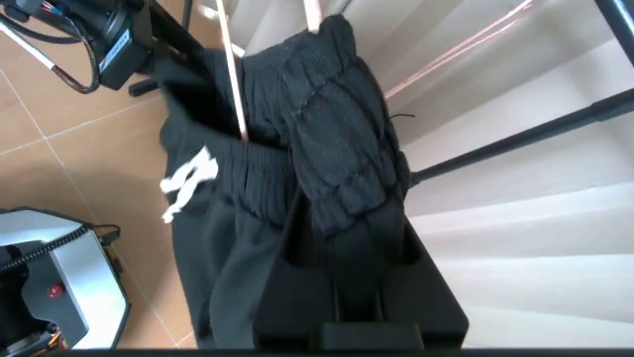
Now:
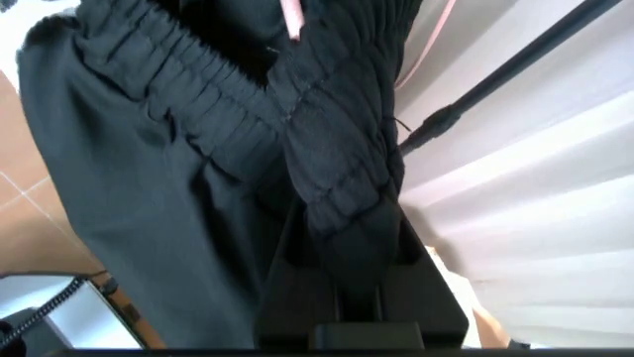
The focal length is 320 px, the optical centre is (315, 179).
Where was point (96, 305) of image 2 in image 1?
[94, 252]
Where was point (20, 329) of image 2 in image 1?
[28, 257]
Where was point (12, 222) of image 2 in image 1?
[30, 161]
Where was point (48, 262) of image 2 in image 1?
[53, 204]
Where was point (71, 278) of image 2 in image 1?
[79, 224]
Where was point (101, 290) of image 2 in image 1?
[100, 240]
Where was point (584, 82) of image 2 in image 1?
[528, 173]
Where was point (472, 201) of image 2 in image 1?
[430, 240]
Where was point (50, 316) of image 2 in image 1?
[54, 252]
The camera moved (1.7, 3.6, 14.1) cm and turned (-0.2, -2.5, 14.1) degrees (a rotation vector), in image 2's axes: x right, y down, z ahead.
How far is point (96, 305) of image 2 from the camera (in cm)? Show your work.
Match in image 1: (94, 252)
Lens distortion: small
With the camera's turn undone = (94, 252) rotated by (0.2, 2.5, -14.1) degrees = (137, 297)
Shift in x = 137 − 96 = 41 px
Pixels from centre = 137 − 315 = -178 px
Depth = (focal length × move right − pixels from centre × move ahead) / shift = (320 × 1.7 − (-178) × 14.1) / 41 = (544 − (-2509.8)) / 41 = 3053.8 / 41 = 74.5 cm
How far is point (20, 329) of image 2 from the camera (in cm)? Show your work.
Match in image 1: (28, 257)
Lens distortion: too large to triangulate
Estimated depth ≈ 67.6 cm
